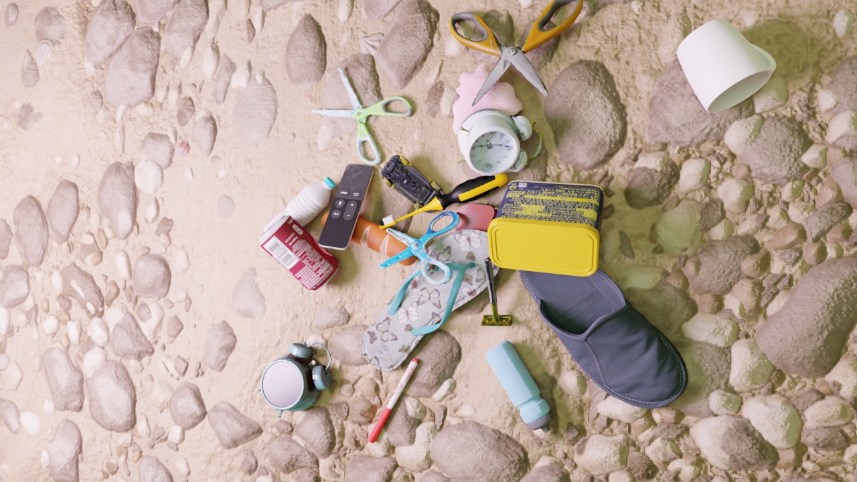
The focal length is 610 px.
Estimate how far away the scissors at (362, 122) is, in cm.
95.2
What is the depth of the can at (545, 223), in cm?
79.5
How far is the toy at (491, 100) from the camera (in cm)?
87.3
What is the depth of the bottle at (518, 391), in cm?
83.0
